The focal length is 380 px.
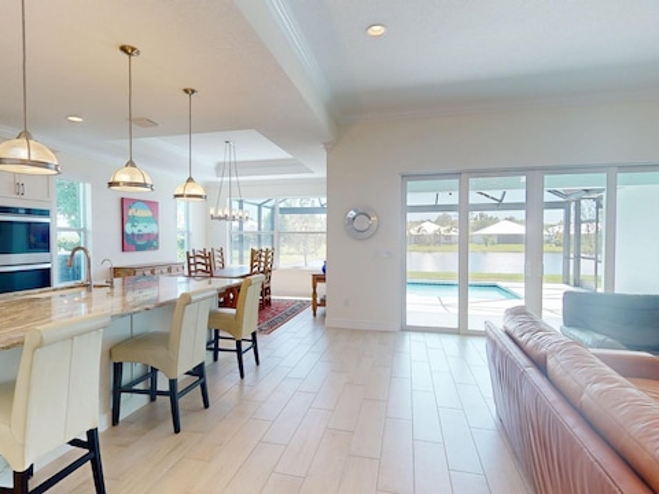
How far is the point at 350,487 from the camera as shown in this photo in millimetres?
2023

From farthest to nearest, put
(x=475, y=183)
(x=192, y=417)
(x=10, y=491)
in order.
(x=475, y=183), (x=192, y=417), (x=10, y=491)

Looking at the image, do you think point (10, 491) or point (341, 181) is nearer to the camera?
point (10, 491)

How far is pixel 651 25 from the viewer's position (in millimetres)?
3094

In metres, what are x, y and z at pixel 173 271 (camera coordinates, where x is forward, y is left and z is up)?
(7.07, 2.97, -0.45)

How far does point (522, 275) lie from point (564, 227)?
2.54 feet

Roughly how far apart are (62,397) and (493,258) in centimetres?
484

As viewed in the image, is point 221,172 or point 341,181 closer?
point 341,181

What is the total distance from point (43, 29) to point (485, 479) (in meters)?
3.71

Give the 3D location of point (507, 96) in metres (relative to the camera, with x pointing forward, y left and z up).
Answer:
(4.58, -2.07, 1.76)

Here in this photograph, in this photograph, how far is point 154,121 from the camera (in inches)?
163

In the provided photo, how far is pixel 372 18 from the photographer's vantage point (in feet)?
9.33

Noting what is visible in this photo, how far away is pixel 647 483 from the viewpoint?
1065 mm

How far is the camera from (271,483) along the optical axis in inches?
80.0

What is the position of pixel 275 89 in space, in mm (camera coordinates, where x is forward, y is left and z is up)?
(3213, 468, 1335)

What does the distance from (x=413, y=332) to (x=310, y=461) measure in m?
3.24

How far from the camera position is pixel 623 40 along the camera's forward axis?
332cm

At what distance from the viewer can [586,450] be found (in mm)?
1230

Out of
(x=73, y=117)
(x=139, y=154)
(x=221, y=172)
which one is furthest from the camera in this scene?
(x=221, y=172)

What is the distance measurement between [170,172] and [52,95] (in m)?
4.00

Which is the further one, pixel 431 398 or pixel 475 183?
pixel 475 183

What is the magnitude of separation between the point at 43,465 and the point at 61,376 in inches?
38.7

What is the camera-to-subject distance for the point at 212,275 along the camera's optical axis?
6.38 m
